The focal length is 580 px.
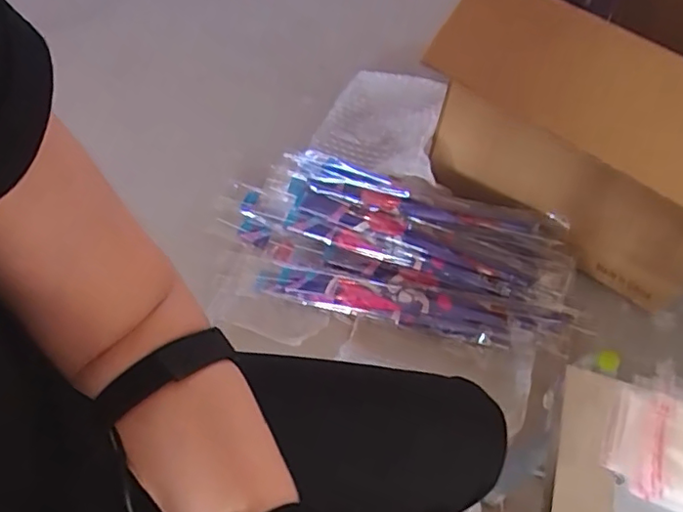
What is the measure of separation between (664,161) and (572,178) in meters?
0.338

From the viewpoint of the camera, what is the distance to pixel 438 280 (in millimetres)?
1166

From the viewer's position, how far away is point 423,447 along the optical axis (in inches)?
23.04

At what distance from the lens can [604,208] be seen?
3.692ft

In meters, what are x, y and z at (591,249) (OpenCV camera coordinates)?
(0.540, -0.014, 1.241)

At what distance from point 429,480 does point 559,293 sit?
71.1 cm

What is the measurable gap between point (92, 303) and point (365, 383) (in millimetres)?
350

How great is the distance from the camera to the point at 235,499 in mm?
296

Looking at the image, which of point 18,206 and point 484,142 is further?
point 484,142

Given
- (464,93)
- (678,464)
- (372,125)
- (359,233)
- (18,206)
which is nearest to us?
(18,206)

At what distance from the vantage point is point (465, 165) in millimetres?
1275

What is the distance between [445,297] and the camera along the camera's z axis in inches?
45.33

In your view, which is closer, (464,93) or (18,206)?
(18,206)

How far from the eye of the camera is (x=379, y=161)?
1323 mm

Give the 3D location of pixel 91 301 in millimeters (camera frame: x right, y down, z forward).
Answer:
(-125, 23, 291)

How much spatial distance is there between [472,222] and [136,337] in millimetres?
964

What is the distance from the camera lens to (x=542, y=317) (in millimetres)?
1138

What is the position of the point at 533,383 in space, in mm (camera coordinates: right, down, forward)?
(349, 232, 1049)

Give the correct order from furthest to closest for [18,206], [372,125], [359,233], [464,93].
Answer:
1. [372,125]
2. [359,233]
3. [464,93]
4. [18,206]

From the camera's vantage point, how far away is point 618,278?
3.999 ft

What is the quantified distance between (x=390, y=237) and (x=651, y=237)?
0.500 meters

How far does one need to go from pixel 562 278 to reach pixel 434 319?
285mm

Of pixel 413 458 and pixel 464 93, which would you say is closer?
pixel 413 458
